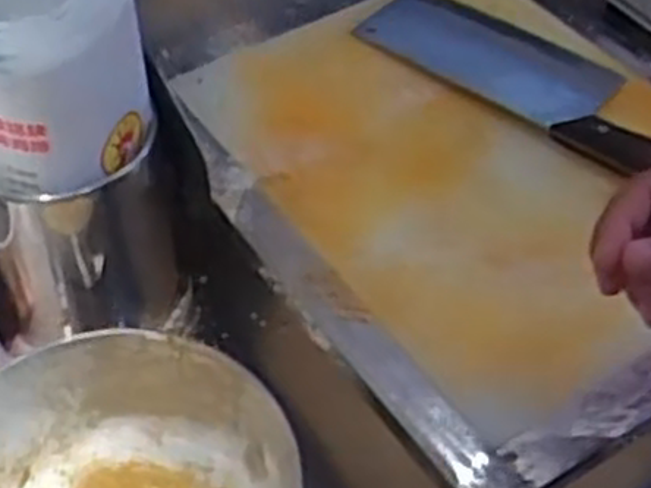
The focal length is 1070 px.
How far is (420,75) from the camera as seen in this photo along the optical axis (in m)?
0.737

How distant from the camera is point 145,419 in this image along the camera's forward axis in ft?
2.258

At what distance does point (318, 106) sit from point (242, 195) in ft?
0.307

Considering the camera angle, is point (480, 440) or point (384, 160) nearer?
point (480, 440)

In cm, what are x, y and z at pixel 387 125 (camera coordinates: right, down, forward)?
(4.2, -8.0, 71.6)

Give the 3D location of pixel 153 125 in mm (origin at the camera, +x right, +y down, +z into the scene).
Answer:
(-106, -73, 652)

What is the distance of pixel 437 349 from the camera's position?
59.0 centimetres

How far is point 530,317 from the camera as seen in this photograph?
1.988ft

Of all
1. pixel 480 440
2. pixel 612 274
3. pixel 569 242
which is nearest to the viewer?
pixel 612 274

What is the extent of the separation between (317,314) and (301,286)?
0.025 meters

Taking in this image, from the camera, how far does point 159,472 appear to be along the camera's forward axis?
2.217 feet

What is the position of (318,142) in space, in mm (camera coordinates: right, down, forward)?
(-4, -67, 703)

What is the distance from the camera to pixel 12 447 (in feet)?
2.124

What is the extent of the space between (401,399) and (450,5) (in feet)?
1.142

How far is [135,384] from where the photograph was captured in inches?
26.35

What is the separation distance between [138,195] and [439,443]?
0.275m

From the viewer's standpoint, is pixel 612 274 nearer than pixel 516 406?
Yes

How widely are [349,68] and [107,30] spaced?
21.2 cm

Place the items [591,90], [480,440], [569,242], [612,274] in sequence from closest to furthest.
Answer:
[612,274], [480,440], [569,242], [591,90]

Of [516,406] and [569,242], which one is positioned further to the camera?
[569,242]

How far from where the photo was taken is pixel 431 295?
615mm

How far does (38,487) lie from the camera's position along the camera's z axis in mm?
666

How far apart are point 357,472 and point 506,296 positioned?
176mm
